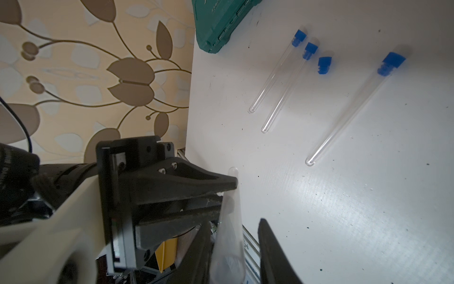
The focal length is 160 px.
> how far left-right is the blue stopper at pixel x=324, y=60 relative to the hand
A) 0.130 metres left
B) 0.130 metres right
B) 0.130 metres right
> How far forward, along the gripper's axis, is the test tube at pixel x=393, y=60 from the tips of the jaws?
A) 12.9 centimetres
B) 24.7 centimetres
A) 12.9 centimetres
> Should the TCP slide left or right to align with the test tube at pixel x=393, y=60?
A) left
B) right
B) right
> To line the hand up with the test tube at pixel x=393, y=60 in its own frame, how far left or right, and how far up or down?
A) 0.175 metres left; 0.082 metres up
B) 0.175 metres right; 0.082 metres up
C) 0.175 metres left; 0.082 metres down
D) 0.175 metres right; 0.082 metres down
B) 0.175 metres right; 0.082 metres up
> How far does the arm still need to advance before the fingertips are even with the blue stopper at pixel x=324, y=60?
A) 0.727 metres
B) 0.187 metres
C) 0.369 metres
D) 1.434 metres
B) 0.187 metres
